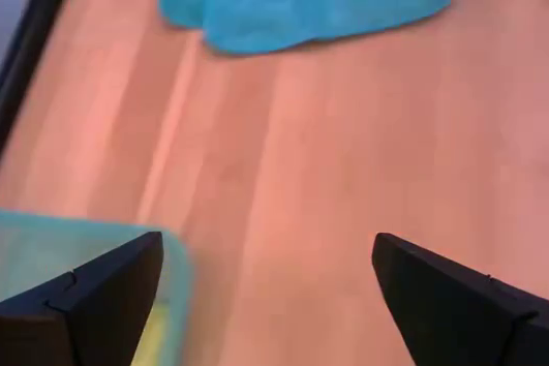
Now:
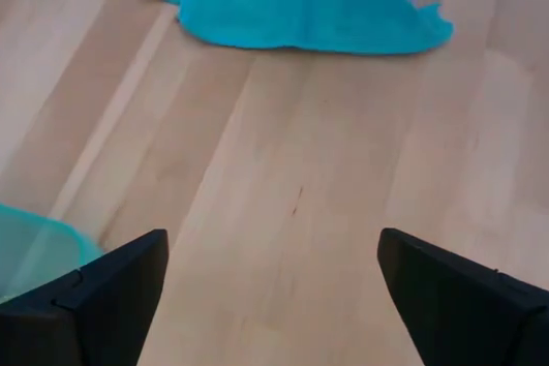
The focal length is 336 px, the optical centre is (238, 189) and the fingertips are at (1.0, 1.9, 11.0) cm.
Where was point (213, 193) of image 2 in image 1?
[269, 190]
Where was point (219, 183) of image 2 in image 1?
[273, 180]
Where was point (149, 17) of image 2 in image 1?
[180, 45]
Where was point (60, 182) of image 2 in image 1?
[138, 197]
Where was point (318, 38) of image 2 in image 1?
[335, 26]
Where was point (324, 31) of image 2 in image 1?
[338, 17]
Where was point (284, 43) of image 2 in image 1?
[304, 38]
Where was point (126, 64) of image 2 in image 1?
[170, 89]
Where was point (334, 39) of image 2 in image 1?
[350, 23]
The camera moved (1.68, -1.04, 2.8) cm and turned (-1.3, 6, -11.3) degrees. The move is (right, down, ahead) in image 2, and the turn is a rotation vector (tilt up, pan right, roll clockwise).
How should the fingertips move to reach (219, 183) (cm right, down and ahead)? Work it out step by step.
Same point in image 1: (273, 180)
Lens distortion: small
Without the rotation = (273, 180) rotated by (1.3, -6, 11.3) degrees = (240, 176)
Disparity in x = 240 - 219 = 21 px
Pixels from centre = 240 - 238 = 2 px
Depth = (focal length * move right - pixels from centre * move ahead) / disparity = (336 * 1.68 - 2 * 2.8) / 21 = (564.48 - 5.6) / 21 = 558.88 / 21 = 26.6 cm
Right of the camera = (x - centre x) * depth / focal length = (219 - 238) * 26.6 / 336 = -1.5 cm
Down from the camera = (y - centre y) * depth / focal length = (183 - 189) * 26.6 / 336 = -0.5 cm
Offset = (right, down, depth) - fingertips = (-1.5, -0.5, 26.6) - (1.0, 1.9, 11.0) = (-2.5, -2.4, 15.6) cm
Would the fingertips close on that exact spot? no
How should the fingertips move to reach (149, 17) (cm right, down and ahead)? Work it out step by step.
Same point in image 1: (180, 45)
Lens distortion: small
Without the rotation = (180, 45) rotated by (1.3, -6, 11.3) degrees = (174, 21)
Disparity in x = 174 - 149 = 25 px
Pixels from centre = 174 - 238 = -64 px
Depth = (focal length * move right - pixels from centre * move ahead) / disparity = (336 * 1.68 - (-64) * 2.8) / 25 = (564.48 - (-179.2)) / 25 = 743.68 / 25 = 29.7 cm
Right of the camera ≈ -8.0 cm
Down from the camera ≈ -15.4 cm
Offset = (right, down, depth) - fingertips = (-8.0, -15.4, 29.7) - (1.0, 1.9, 11.0) = (-9.0, -17.3, 18.7) cm
Would the fingertips close on that exact spot? no
